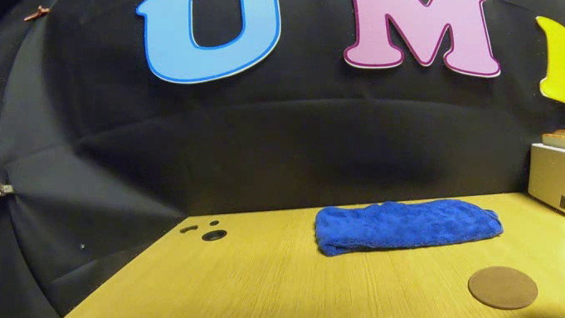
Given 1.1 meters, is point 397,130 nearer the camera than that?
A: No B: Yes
B
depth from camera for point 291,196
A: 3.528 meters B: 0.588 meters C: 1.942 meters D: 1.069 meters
B
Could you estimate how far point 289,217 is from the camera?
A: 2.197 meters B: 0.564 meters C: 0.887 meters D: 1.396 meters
B
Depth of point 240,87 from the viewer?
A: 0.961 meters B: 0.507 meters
B
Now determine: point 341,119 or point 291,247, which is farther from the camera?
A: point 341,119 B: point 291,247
A
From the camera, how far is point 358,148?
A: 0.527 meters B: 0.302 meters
A
